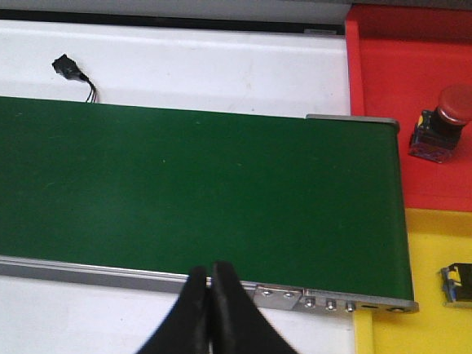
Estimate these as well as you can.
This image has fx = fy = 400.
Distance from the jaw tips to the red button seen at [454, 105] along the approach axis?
Still 247 mm.
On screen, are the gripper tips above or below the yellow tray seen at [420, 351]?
The gripper tips appear above the yellow tray seen at [420, 351] in the shot.
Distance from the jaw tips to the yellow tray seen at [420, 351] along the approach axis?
Still 162 mm.
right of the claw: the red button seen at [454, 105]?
Yes.
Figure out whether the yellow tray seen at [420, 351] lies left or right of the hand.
Confirmed: right.
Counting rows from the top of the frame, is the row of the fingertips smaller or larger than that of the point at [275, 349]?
The row number is smaller for the fingertips.
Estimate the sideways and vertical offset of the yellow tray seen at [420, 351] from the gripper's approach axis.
Go 166 mm right and 168 mm down.
